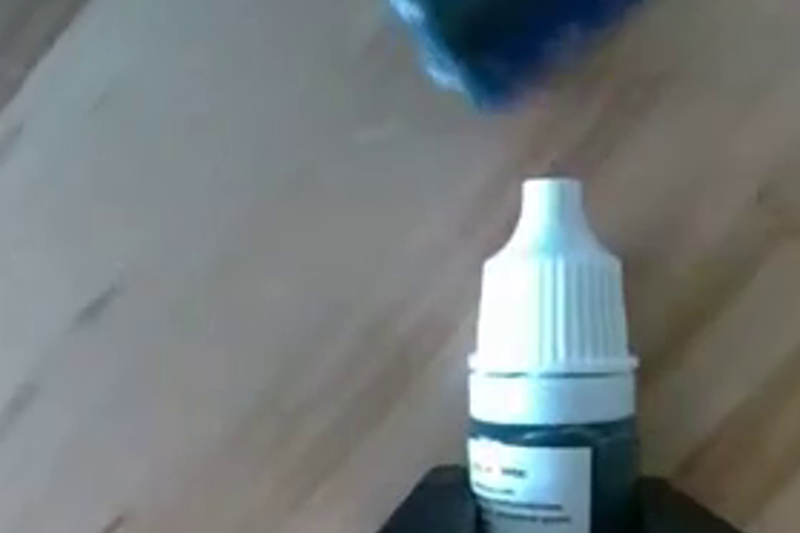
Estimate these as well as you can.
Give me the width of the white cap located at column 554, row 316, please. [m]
0.014

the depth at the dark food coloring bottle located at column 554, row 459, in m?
0.093

